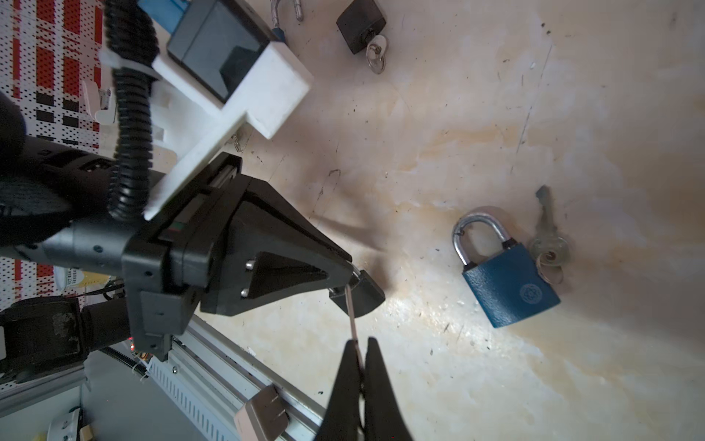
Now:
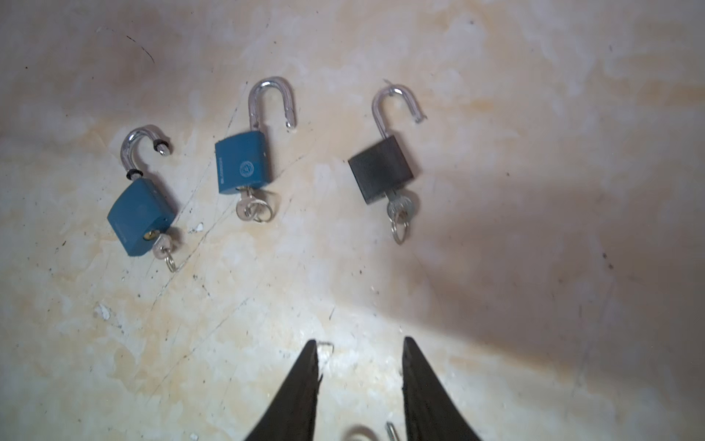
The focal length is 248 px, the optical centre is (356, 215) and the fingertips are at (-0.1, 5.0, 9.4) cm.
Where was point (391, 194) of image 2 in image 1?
[369, 39]
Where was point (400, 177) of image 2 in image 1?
[372, 18]
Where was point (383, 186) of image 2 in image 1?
[360, 29]
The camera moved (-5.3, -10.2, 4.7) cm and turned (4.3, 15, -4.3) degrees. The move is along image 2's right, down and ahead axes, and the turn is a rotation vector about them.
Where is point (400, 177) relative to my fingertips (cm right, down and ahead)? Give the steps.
Match in image 1: (372, 18)
Lens distortion: small, but non-square pixels can throw off triangulation
Depth by eye ≈ 14.2 cm
Right of the camera ≈ 2.5 cm
Down from the camera ≈ -2.0 cm
Offset = (right, down, depth) - fingertips = (2.5, -2.0, 14.2) - (-0.1, 5.0, 9.4) = (2.6, -7.0, 4.8) cm
Is that point where the fingertips would close? no
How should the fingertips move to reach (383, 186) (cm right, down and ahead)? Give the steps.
Match in image 1: (360, 29)
Lens distortion: small, but non-square pixels can throw off triangulation
Depth by eye ≈ 14.3 cm
Right of the camera = (x - centre x) × depth / focal length = (383 - 356) × 14.3 / 248 = 1.6 cm
Down from the camera = (y - centre y) × depth / focal length = (186 - 215) × 14.3 / 248 = -1.7 cm
Offset = (right, down, depth) - fingertips = (1.6, -1.7, 14.3) - (-0.1, 5.0, 9.4) = (1.7, -6.7, 4.9) cm
Is that point where the fingertips would close? no
